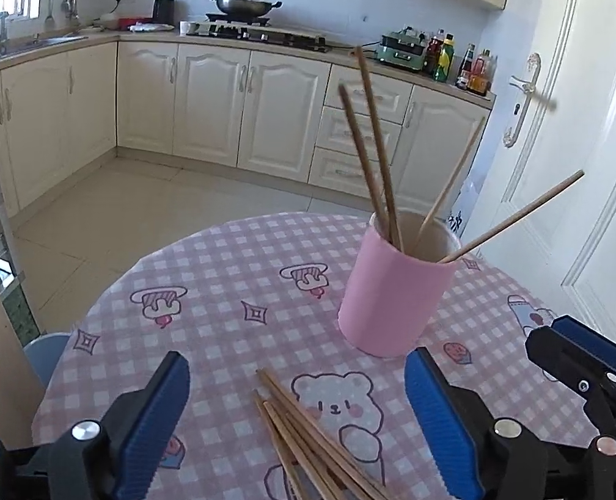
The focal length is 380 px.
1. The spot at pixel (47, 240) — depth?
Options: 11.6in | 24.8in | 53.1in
53.1in
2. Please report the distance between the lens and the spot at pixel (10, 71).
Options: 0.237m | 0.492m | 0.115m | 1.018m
1.018m
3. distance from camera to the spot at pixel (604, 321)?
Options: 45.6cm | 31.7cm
45.6cm
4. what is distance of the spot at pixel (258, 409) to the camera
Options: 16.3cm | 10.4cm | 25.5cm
25.5cm
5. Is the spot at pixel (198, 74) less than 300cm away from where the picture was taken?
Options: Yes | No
Yes
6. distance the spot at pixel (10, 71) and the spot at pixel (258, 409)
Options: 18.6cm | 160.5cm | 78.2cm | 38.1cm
160.5cm
